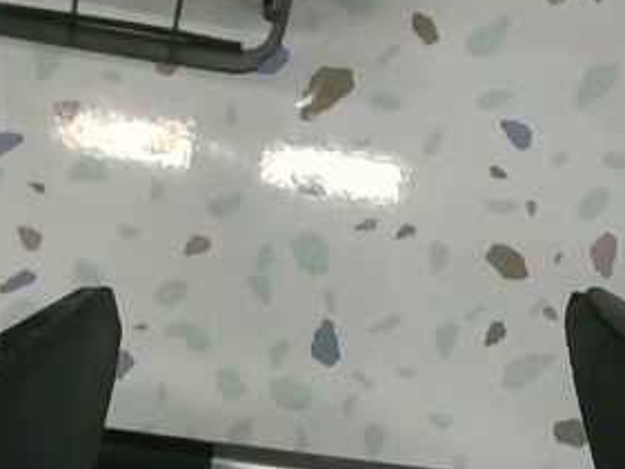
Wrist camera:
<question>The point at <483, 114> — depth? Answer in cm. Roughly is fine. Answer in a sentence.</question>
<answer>The camera sees the point at <483, 114> at a depth of 35 centimeters.</answer>
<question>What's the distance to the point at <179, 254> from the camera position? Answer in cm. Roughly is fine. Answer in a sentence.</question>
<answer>The camera sees the point at <179, 254> at a depth of 36 centimeters.</answer>
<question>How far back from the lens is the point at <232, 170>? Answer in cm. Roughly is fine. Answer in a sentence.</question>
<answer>The point at <232, 170> lies at roughly 35 centimeters from the camera.</answer>
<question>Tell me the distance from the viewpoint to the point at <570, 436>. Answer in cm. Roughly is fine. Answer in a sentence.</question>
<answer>From the viewpoint of this photo, the point at <570, 436> is 40 centimeters away.</answer>
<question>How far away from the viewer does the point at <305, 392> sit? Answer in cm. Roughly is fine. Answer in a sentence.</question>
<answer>The depth of the point at <305, 392> is 39 centimeters.</answer>
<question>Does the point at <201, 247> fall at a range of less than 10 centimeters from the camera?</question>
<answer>no</answer>
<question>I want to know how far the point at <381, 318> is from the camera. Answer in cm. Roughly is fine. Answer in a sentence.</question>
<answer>The distance between the lens and the point at <381, 318> is 38 centimeters.</answer>
